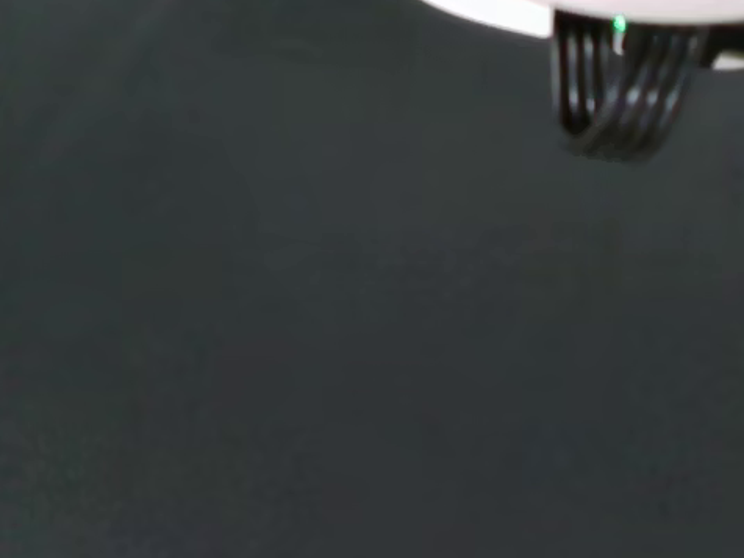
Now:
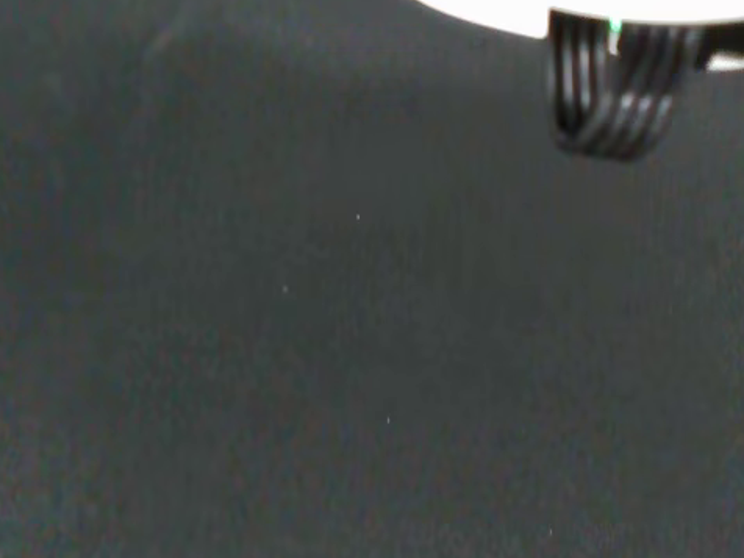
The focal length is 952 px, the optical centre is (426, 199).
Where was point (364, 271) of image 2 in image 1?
[310, 81]
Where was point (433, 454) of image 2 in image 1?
[327, 183]
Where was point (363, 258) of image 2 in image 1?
[311, 75]
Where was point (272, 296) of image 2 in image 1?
[253, 91]
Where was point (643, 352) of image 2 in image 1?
[469, 139]
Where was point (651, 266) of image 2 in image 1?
[487, 91]
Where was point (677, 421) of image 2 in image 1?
[481, 178]
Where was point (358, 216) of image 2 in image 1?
[314, 52]
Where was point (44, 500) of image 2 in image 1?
[102, 185]
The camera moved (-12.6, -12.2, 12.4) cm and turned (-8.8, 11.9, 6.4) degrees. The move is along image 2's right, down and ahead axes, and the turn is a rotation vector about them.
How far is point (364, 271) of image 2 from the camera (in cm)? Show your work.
Same point in image 1: (310, 81)
Lens distortion: small
Without the rotation = (310, 81) rotated by (8.8, -11.9, -6.4) degrees = (71, -55)
Disparity in y = -55 - 271 = -326 px
Pixels from centre = -55 - 199 = -254 px
Depth = (focal length * move down - pixels from centre * move ahead) / disparity = (952 * (-12.2) - (-254) * 12.4) / (-326) = (-11614.4 - (-3149.6)) / (-326) = -8464.8 / (-326) = 26.0 cm
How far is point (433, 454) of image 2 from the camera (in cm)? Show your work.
Same point in image 1: (327, 183)
Lens distortion: small
Without the rotation = (327, 183) rotated by (8.8, -11.9, -6.4) degrees = (107, 54)
Disparity in y = 54 - 454 = -400 px
Pixels from centre = 54 - 199 = -145 px
Depth = (focal length * move down - pixels from centre * move ahead) / disparity = (952 * (-12.2) - (-145) * 12.4) / (-400) = (-11614.4 - (-1798)) / (-400) = -9816.4 / (-400) = 24.5 cm
